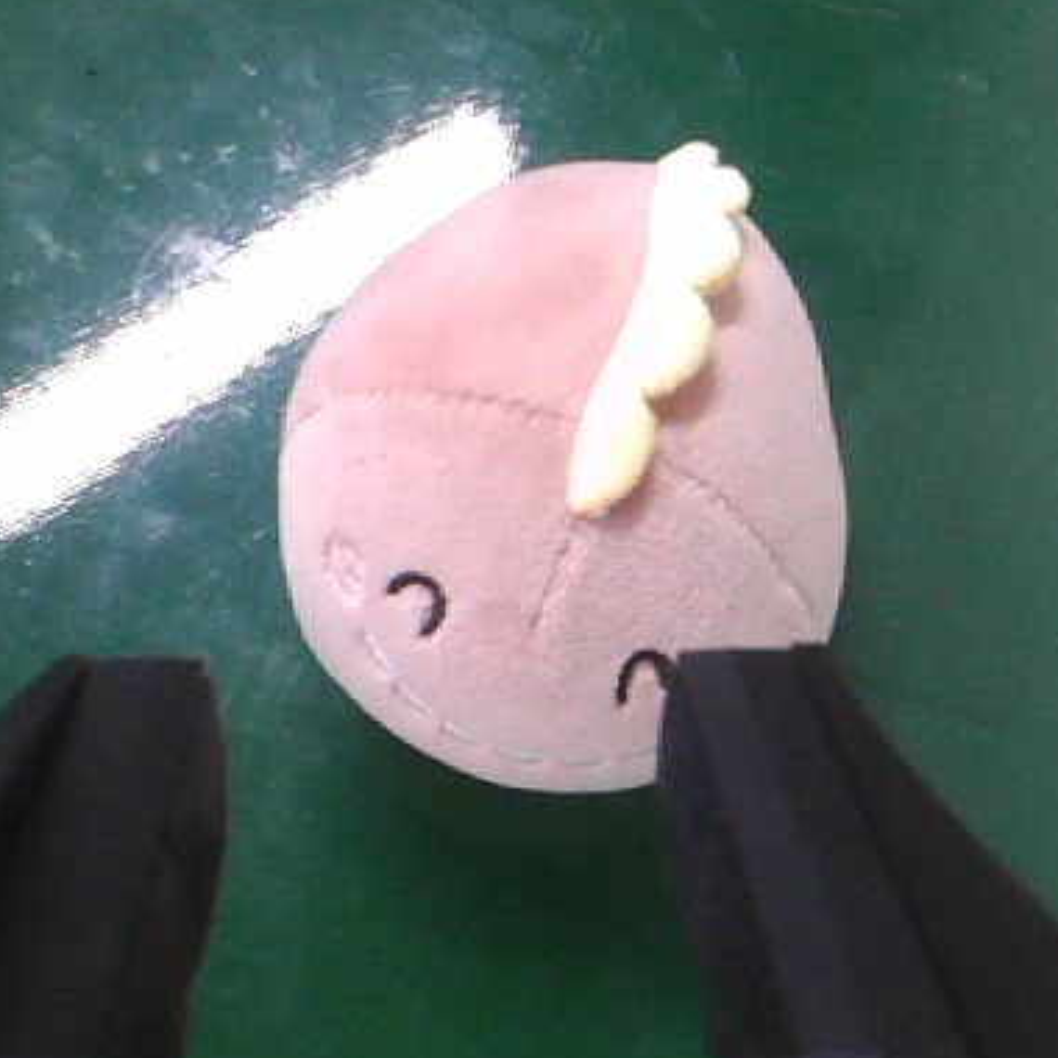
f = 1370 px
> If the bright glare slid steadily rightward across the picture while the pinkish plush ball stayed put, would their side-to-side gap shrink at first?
yes
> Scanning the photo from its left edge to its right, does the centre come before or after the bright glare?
after
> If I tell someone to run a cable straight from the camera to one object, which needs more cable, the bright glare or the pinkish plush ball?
the bright glare
